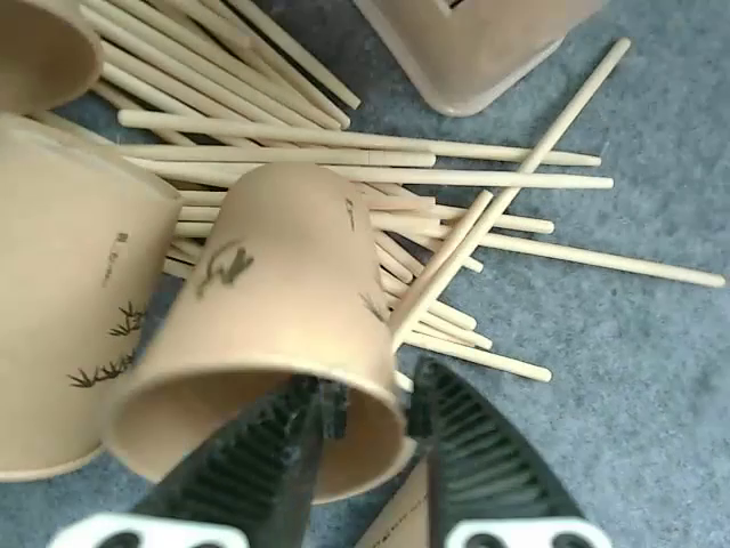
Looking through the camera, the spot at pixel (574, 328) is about 22.6 cm away.
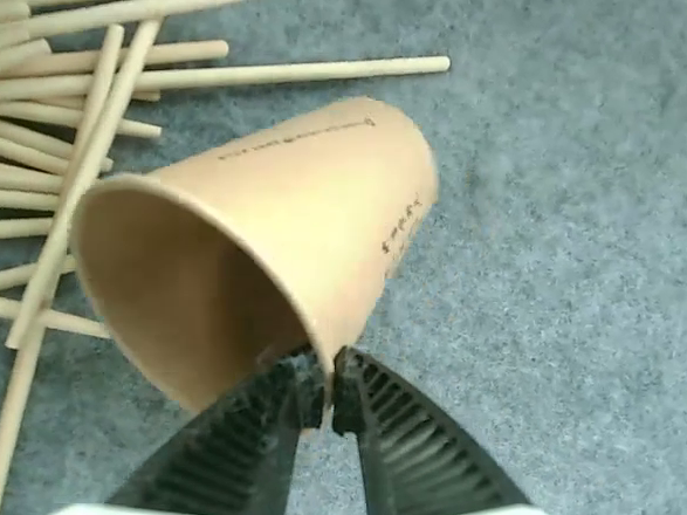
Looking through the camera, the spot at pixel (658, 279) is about 23.9 cm away.
